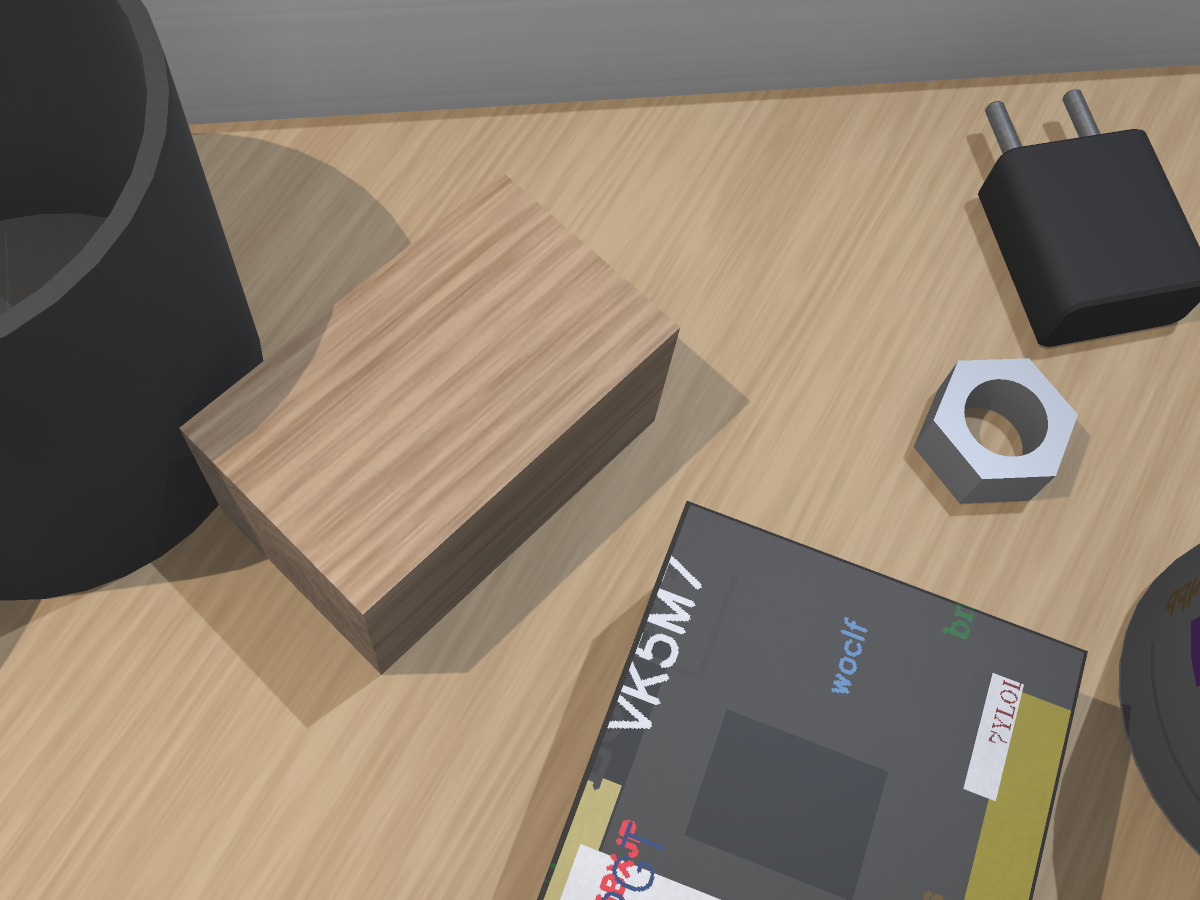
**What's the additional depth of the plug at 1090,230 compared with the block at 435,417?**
51 millimeters behind.

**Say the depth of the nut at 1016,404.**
The nut at 1016,404 sits about 271 millimeters away.

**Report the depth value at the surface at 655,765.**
Somewhere near 196 millimeters.

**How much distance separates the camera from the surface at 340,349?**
The camera is 228 millimeters from the surface at 340,349.

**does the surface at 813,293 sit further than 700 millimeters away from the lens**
Nope.

